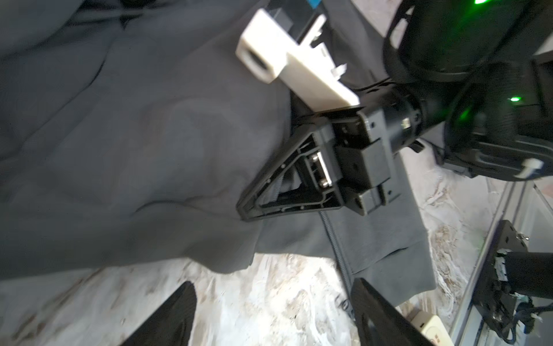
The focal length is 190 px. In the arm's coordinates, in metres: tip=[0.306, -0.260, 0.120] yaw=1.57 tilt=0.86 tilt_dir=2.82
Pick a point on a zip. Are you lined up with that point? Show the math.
Zip: at (337, 254)
Spot straight below the gripper: (233, 275)
Error right in the image ≈ 0.118 m
Error up in the image ≈ 0.017 m
Image right, in the arm's axes = (cos(yaw), sin(yaw)) = (cos(1.57), sin(1.57)) = (0.001, 1.000)
Image up, in the arm's axes = (-sin(yaw), cos(yaw)) = (-1.000, 0.001)
Move = error right × image right + error up × image up = 0.118 × (0.001, 1.000) + 0.017 × (-1.000, 0.001) = (-0.017, 0.118) m
Target = tip + move = (0.306, -0.260) + (-0.017, 0.118) = (0.289, -0.142) m
Distance to move = √((-0.017)² + 0.118²) = 0.119 m
Lined up (within 0.02 m)? 0.119 ≥ 0.02, so no
